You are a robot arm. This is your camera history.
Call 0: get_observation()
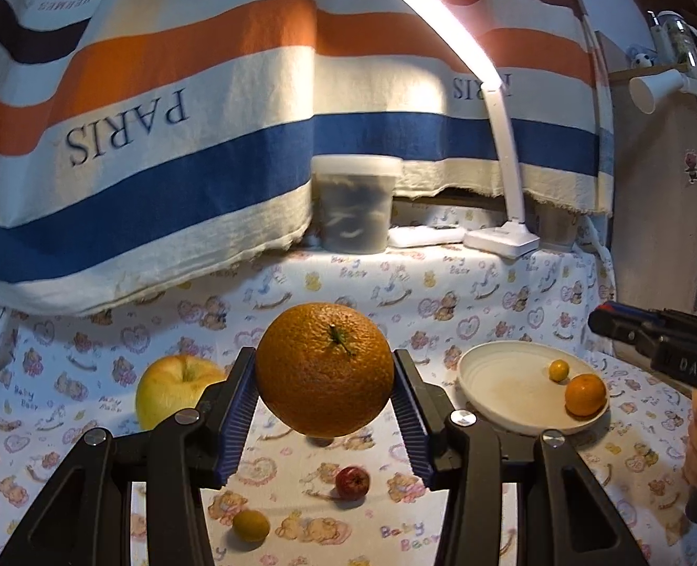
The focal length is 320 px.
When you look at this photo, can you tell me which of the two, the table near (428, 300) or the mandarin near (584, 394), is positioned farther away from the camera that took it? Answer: the table
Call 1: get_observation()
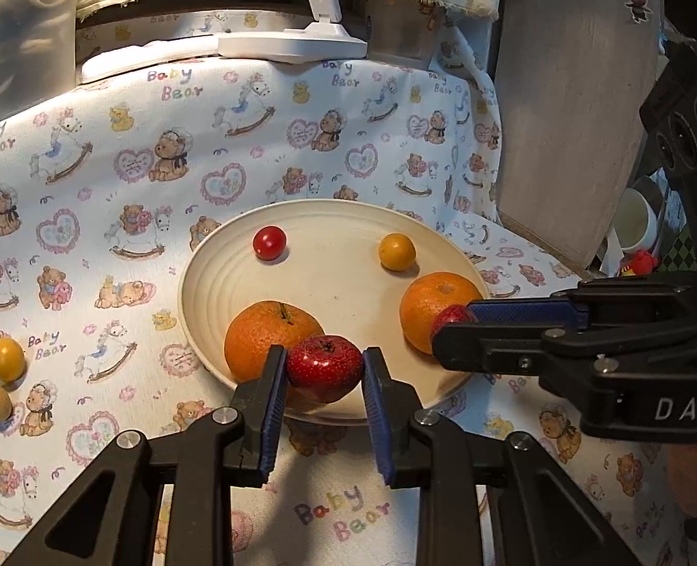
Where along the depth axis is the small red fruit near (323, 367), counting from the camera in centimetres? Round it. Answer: 10 cm
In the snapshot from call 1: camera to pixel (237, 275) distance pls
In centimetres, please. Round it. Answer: 21 cm
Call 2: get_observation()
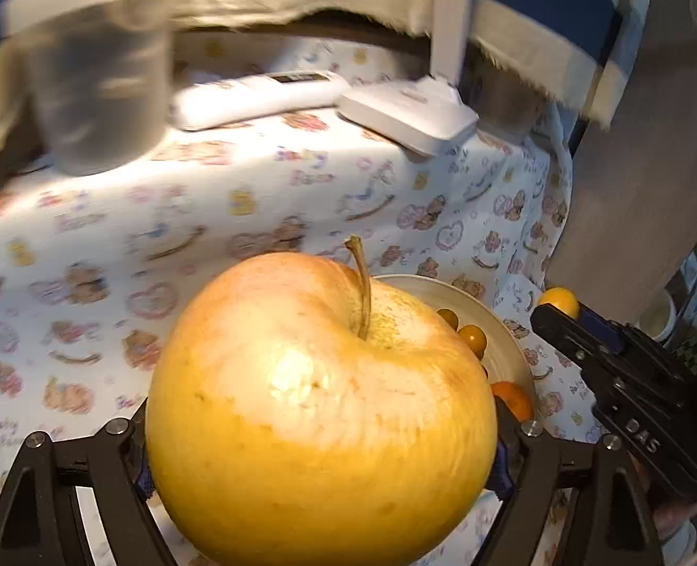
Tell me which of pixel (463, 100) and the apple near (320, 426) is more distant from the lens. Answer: pixel (463, 100)
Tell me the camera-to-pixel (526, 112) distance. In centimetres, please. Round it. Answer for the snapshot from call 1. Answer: 30 cm
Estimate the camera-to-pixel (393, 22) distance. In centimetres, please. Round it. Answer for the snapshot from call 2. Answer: 20 cm
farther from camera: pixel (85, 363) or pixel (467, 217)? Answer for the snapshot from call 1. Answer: pixel (467, 217)
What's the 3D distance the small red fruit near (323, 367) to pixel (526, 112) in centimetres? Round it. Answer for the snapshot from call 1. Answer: 37 cm
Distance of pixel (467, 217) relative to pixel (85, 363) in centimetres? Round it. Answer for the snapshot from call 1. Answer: 42 cm
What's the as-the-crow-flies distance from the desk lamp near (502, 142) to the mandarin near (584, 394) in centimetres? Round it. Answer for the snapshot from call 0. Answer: 32 cm
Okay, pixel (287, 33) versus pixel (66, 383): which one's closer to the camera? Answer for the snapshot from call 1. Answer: pixel (66, 383)
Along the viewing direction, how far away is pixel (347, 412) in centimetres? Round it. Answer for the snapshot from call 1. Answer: 13 cm
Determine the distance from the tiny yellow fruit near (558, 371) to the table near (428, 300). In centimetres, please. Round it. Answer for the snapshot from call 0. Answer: 20 cm
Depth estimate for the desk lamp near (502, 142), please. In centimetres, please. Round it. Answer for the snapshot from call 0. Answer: 36 cm
